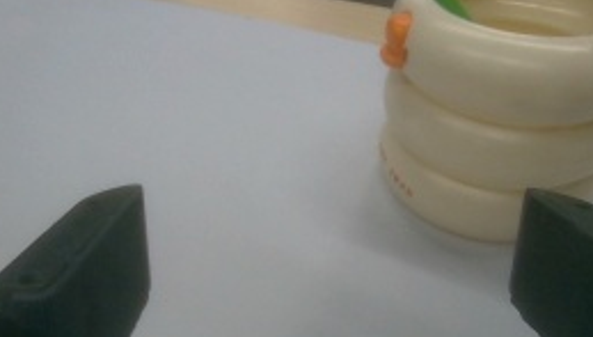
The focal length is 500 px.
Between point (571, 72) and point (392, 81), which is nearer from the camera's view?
point (571, 72)

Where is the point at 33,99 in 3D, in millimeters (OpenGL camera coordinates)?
(-180, 47, -336)

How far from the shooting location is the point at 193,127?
307mm

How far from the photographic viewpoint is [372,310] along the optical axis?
211mm

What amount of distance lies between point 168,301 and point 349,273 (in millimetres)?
82

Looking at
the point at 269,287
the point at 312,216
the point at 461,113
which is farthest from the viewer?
the point at 312,216

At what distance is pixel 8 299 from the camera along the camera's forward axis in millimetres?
61

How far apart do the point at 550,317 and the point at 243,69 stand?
0.293m

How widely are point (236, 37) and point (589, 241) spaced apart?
33.7 centimetres

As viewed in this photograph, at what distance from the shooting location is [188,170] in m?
0.278

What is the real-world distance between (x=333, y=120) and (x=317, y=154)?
33 mm

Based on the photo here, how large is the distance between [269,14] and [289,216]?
257 mm

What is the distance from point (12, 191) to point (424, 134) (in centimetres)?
22.2

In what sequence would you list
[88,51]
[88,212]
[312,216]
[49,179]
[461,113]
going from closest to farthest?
[88,212] < [461,113] < [312,216] < [49,179] < [88,51]

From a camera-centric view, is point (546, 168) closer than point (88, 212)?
No

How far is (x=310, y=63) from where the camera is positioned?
0.354 metres

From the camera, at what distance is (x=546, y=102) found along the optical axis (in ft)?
0.568

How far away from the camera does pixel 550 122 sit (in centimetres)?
18.0

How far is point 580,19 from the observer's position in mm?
221

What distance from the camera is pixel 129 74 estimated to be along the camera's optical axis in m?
0.352

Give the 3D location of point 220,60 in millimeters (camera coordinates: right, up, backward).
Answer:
(-55, 78, -361)

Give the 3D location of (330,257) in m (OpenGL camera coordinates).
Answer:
(0.016, -0.042, -0.232)

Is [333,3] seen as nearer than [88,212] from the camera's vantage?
No
